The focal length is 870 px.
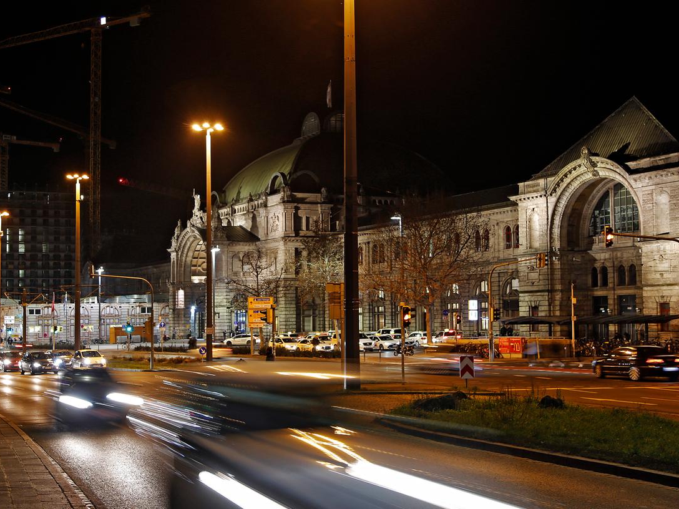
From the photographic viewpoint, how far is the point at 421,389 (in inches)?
1068

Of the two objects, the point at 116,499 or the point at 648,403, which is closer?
the point at 116,499

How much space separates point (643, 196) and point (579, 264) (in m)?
9.61

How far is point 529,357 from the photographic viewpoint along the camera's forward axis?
183ft

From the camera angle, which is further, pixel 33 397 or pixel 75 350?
pixel 75 350

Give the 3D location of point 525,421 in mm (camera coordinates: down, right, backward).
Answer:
(3257, 3601, -17210)

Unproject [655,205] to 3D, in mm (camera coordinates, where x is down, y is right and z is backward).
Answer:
(-3450, 22232, -62861)

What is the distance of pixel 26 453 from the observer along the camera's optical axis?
15172 mm

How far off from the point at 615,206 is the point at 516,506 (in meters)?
62.0

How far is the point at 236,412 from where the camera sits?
15.6 metres

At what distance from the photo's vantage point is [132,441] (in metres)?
17.3

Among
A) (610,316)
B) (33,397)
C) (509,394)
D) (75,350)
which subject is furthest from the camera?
(610,316)

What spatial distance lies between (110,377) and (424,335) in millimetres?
55199

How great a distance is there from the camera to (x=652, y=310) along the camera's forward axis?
6263cm

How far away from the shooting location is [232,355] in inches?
2485

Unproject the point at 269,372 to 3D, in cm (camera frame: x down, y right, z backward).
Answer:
(253, -150, -1874)

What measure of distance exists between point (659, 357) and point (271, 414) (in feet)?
82.2

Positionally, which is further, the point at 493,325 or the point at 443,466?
the point at 493,325

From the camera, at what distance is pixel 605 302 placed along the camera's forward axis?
7100 centimetres

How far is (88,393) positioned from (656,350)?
25.2 m

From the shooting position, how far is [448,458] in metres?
14.6

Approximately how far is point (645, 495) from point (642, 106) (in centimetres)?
6127

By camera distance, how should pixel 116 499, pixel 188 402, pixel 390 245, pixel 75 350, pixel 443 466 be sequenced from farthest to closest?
pixel 390 245 > pixel 75 350 > pixel 188 402 > pixel 443 466 > pixel 116 499
